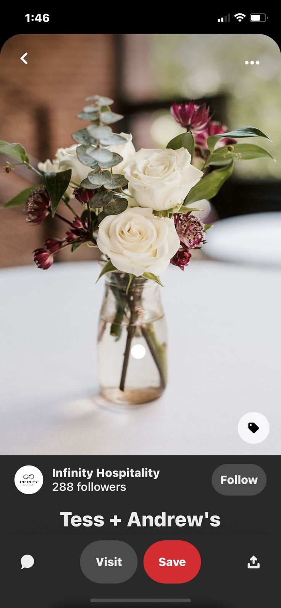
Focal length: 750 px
Q: is the clear glass vase at (132, 341) thinner than 10 centimetres across
a. Yes
b. No
A: a.
Q: Grasp planning: width of the flower stem at (126, 355), in cm?
A: 0.5 centimetres
Q: Of the two, the cream rose at (138, 241) and the burgundy flower at (213, 131), which is closest to the camera?
a. the burgundy flower
b. the cream rose
A: b.
